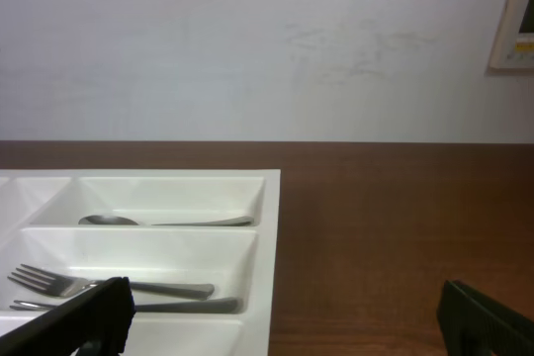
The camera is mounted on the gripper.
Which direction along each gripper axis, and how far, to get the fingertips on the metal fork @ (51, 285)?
Left: 22.6 centimeters, down: 15.3 centimeters, forward: 16.4 centimeters
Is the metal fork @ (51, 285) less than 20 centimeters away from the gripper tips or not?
No
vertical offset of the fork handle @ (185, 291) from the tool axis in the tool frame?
Down: 15.6 centimeters
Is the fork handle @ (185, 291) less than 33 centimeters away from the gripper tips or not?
Yes
